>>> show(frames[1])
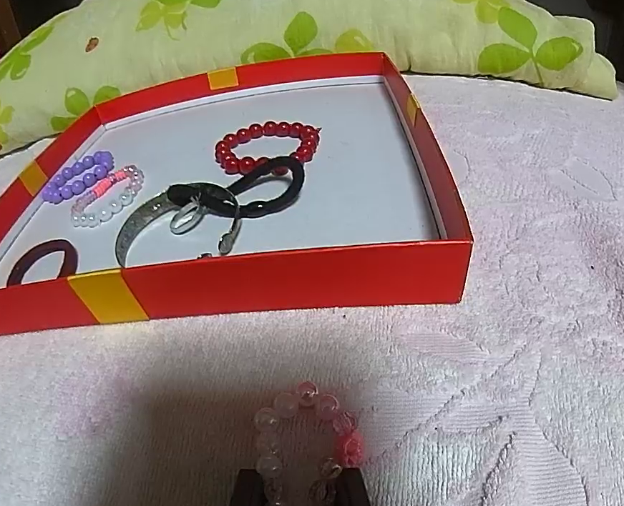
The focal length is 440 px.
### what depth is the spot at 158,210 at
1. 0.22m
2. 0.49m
1.

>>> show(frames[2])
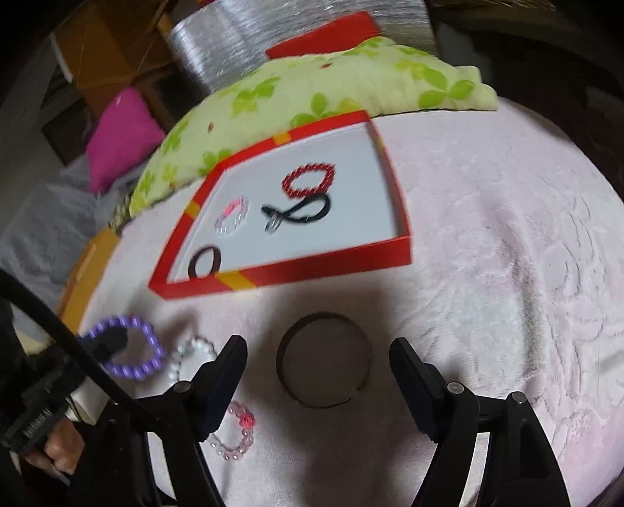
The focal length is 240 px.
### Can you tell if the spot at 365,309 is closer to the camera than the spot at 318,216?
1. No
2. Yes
2.

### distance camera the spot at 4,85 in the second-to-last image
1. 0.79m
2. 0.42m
2.

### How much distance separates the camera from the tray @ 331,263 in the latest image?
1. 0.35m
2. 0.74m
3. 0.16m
3.

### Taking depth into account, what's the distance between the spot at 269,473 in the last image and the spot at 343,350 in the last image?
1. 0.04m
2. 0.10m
2.

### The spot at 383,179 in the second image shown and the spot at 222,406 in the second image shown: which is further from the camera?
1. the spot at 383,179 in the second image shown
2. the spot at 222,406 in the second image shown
1.

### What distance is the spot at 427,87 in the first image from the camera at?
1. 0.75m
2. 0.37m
2.

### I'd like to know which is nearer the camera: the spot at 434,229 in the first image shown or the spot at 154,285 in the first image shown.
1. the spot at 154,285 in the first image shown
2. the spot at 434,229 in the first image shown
1.

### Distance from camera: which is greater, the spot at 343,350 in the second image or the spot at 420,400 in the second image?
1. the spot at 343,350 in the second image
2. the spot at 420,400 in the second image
1.

